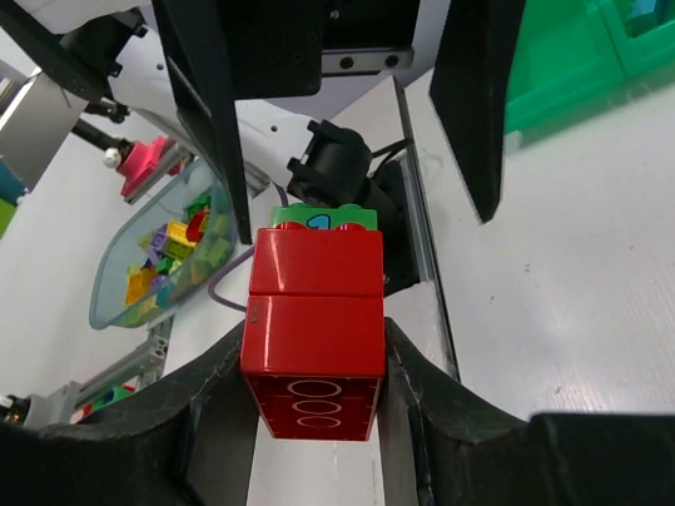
direct distance the point at (633, 291)–the red bricks at pixel (309, 328) (centimeters)	34
direct distance the point at (541, 198)–the point at (291, 477) (centimeters)	38
direct distance the point at (512, 372)–the point at (318, 388) (centimeters)	32
